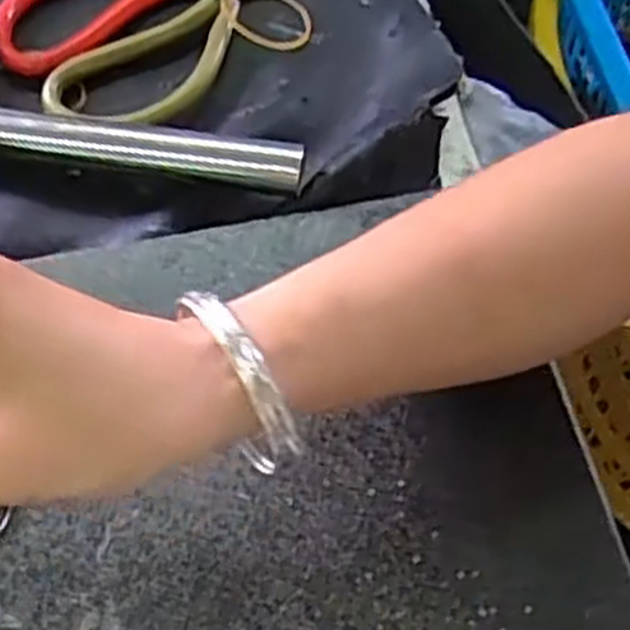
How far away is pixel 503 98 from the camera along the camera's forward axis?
0.541m

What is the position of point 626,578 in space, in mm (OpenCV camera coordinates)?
(109, 93, 327)

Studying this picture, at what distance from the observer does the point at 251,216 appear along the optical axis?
1.331ft

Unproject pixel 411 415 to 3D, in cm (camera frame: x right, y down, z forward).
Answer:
(3.5, 3.8, 34.7)

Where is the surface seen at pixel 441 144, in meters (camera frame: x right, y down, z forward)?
(0.057, -0.075, 0.441)

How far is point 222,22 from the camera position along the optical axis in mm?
460

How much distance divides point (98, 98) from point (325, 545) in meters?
0.243

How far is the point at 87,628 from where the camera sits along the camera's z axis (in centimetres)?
30.1

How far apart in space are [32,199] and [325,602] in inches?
8.70

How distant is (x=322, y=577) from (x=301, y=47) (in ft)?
0.862

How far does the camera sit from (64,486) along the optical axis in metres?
0.233

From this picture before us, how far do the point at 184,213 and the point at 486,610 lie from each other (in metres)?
0.208

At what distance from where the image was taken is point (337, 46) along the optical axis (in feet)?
1.532

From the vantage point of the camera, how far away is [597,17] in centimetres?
79.8

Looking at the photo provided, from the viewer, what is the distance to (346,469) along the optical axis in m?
0.339

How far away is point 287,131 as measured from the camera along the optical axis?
438 millimetres

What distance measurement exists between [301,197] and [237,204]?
0.090ft
